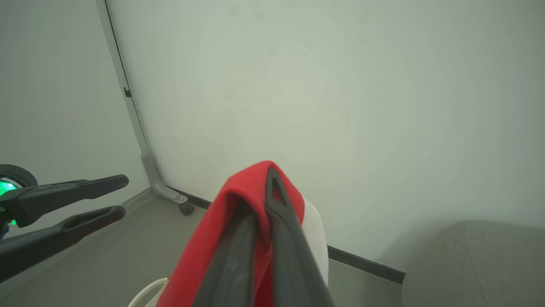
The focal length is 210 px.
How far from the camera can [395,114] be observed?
424 mm

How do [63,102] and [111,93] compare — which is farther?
[111,93]

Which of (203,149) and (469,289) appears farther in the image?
(203,149)

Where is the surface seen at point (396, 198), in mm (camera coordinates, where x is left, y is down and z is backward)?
(-299, 70, -504)

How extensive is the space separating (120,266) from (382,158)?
2.830 ft

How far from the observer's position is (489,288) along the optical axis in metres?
0.259

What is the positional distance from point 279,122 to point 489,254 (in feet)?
1.587

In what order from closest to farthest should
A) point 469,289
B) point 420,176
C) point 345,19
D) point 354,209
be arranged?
point 469,289, point 345,19, point 420,176, point 354,209

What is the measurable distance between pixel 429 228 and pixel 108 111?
41.92 inches

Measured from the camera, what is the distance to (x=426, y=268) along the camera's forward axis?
38.5cm

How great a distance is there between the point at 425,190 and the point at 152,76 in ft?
2.876

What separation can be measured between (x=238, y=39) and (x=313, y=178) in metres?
0.408

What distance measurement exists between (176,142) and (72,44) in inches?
16.60

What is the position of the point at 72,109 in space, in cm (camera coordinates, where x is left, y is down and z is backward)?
(64.7, -19.3, -64.6)

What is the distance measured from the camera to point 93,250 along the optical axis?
2.415ft

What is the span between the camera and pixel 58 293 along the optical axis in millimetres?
594

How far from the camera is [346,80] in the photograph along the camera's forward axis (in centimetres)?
43.9

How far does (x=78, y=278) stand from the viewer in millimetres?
640

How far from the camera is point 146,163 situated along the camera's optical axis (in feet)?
2.927

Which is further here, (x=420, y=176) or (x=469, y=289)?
(x=420, y=176)

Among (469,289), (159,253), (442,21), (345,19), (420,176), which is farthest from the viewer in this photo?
(159,253)

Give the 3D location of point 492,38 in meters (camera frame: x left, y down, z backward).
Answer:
(-0.343, -0.205, -0.303)

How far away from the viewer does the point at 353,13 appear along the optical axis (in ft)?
1.227
